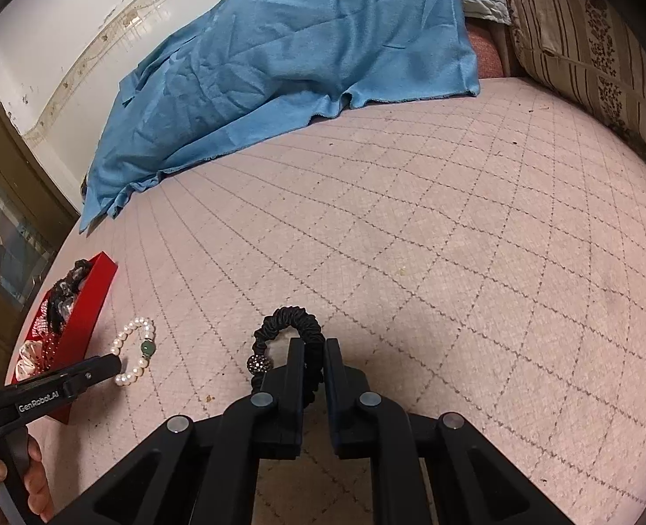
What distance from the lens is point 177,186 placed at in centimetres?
41.2

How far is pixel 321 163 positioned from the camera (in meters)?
0.28

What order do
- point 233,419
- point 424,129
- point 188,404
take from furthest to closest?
point 424,129, point 188,404, point 233,419

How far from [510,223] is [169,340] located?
10.51 inches

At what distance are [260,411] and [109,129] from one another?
91.2 centimetres

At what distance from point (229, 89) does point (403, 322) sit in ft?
1.56

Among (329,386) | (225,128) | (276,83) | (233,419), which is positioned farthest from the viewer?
(225,128)

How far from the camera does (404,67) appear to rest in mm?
351

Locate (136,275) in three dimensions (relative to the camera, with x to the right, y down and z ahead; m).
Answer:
(-0.224, 0.013, 0.268)

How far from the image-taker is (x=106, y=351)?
19.9cm

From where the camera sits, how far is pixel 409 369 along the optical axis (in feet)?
0.39

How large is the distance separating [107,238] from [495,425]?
61.6 cm

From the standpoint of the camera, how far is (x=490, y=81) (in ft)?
1.12

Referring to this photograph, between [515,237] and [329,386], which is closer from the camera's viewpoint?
[329,386]

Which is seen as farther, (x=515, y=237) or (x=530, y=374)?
(x=515, y=237)

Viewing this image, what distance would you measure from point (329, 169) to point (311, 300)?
6.07 inches

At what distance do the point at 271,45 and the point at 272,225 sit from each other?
350 millimetres

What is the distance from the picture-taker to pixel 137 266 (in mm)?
280

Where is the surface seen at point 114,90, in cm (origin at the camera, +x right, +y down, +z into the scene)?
(-72.9, -63.3, 59.5)

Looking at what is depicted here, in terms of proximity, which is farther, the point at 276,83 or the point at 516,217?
the point at 276,83

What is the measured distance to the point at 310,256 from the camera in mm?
193

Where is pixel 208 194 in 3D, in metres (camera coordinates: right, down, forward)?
(-0.151, -0.092, 0.328)

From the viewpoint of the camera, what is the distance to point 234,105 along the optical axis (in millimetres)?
414
